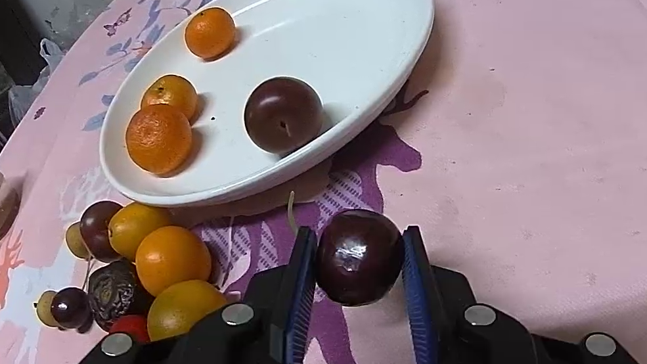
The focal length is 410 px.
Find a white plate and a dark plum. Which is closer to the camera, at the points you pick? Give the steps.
White plate: pixel (410, 58), depth ~ 19.7 cm
Dark plum: pixel (358, 271), depth ~ 10.8 cm
Compare the depths: 10.8 < 19.7
Closer to the camera: dark plum
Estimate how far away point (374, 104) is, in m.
0.184
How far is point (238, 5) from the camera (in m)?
0.356
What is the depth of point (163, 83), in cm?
26.0
